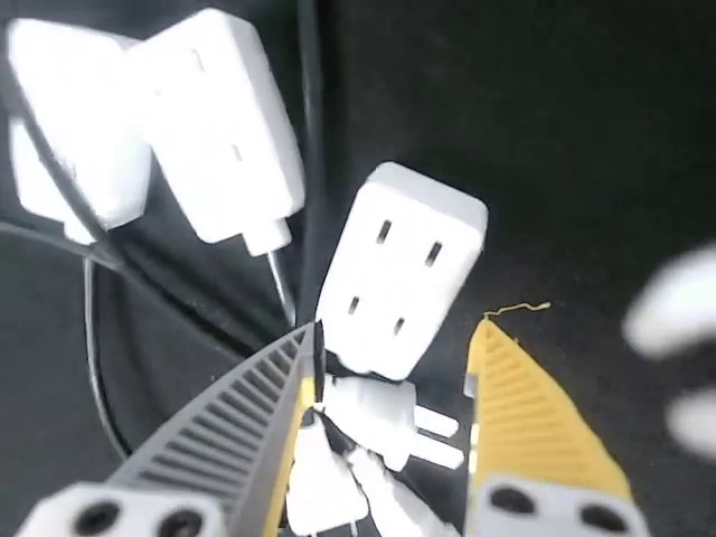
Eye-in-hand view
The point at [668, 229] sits 124 mm from the camera.
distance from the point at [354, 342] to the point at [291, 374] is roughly 27 mm
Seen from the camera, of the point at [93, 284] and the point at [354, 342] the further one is the point at [93, 284].
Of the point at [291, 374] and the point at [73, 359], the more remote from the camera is the point at [73, 359].
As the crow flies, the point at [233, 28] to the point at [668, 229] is 114 mm.
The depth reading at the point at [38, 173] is 144 mm.
